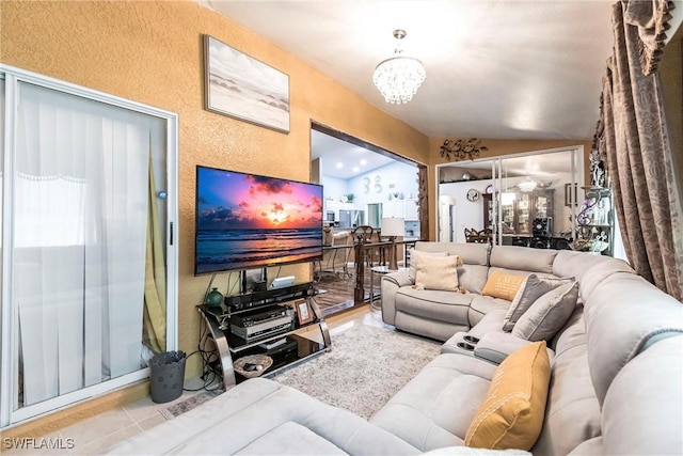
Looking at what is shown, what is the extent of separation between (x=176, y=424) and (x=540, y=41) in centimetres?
318

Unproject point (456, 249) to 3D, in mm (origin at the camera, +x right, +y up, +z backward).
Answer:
(1414, -263, -3652)

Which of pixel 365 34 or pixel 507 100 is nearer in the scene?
pixel 365 34

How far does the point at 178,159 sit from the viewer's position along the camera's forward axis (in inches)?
88.0

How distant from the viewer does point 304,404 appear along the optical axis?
123 cm

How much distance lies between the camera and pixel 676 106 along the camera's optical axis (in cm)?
124

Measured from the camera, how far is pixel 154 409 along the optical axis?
193 cm

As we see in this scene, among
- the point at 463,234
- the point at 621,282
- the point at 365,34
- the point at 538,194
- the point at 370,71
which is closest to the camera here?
the point at 621,282

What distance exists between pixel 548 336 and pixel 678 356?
1.33 metres

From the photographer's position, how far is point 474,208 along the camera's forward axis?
18.3ft

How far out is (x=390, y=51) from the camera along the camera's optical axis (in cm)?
273

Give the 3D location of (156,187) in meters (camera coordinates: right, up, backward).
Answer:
(-1.36, 0.30, -2.18)

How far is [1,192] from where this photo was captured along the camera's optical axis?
1590mm

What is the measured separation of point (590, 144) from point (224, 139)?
504 cm

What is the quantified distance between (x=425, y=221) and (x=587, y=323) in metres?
4.65

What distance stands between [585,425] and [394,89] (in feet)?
7.92

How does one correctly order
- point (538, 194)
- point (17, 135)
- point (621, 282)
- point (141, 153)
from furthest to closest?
1. point (538, 194)
2. point (141, 153)
3. point (17, 135)
4. point (621, 282)

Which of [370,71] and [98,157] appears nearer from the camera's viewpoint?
[98,157]

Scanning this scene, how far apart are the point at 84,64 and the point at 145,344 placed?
187cm

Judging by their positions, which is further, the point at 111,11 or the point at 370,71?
the point at 370,71

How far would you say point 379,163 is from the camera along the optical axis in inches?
397

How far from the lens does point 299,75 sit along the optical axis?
3.11 m

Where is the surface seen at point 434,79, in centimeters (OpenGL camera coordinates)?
(99, 157, -313)
